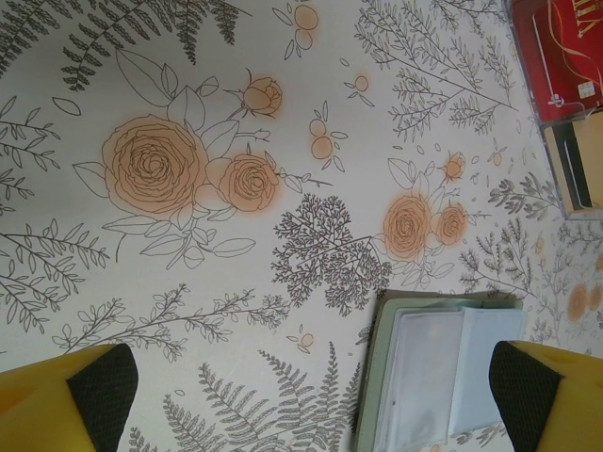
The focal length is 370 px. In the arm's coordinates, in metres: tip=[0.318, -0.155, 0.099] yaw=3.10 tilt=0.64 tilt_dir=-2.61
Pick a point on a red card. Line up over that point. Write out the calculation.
Red card: at (565, 47)
Going straight down, the gripper lands at: (210, 284)
Error right in the picture ≈ 0.236 m
Error up in the picture ≈ 0.132 m
Picture right, in the arm's axes = (cos(yaw), sin(yaw)) = (cos(3.10), sin(3.10)) = (-0.999, 0.042)
Picture up, in the arm's axes = (-sin(yaw), cos(yaw)) = (-0.042, -0.999)
Move = error right × picture right + error up × picture up = 0.236 × (-0.999, 0.042) + 0.132 × (-0.042, -0.999) = (-0.241, -0.122) m
New position = tip + move = (0.318, -0.155) + (-0.241, -0.122) = (0.077, -0.277) m
Distance to move = √((-0.241)² + (-0.122)²) = 0.270 m
Already lined up (within 0.02 m)? 0.270 ≥ 0.02, so no
